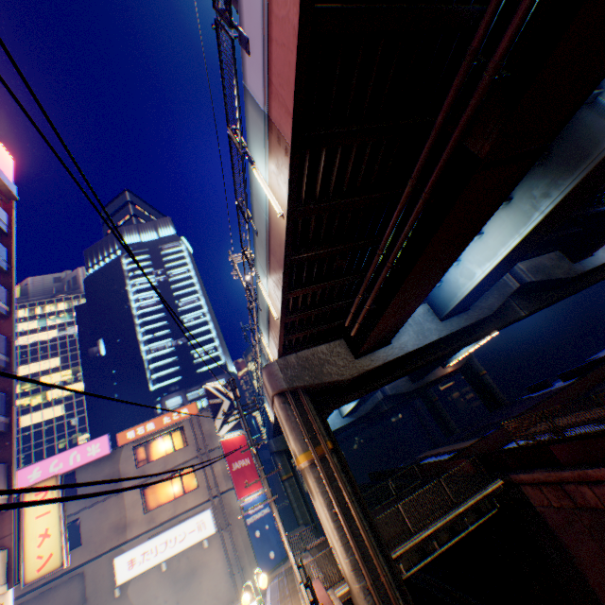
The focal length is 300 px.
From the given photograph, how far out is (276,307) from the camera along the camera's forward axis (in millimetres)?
11211

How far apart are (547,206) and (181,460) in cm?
2579

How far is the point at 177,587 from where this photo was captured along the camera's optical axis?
739 inches

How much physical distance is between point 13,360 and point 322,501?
1640 centimetres

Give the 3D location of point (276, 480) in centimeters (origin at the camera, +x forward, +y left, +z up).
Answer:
(6831, 587, -4024)

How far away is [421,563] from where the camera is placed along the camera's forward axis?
14.6m

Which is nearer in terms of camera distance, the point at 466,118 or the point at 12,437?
the point at 466,118

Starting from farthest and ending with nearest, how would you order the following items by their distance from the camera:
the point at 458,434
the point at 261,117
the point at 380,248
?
the point at 458,434 > the point at 380,248 > the point at 261,117

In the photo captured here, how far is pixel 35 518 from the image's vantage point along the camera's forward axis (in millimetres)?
12016

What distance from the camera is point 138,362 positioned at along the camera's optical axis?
177ft

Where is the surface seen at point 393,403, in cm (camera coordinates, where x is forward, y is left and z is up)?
(4156, -1253, -1383)

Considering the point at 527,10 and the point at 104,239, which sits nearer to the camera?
the point at 527,10

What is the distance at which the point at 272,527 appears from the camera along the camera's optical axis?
73.4ft

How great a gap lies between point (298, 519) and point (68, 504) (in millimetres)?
22338

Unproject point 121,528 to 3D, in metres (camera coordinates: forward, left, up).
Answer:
(20.00, 11.97, -14.97)

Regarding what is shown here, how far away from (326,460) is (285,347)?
17.2 feet

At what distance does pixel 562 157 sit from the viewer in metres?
9.20

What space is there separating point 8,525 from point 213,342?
45.5 m

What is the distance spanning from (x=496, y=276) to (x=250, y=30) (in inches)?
536

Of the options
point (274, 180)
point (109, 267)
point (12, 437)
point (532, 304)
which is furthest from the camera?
point (109, 267)

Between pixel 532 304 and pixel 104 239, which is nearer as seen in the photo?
pixel 532 304

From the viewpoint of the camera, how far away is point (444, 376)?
44281 mm

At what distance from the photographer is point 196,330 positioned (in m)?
58.0
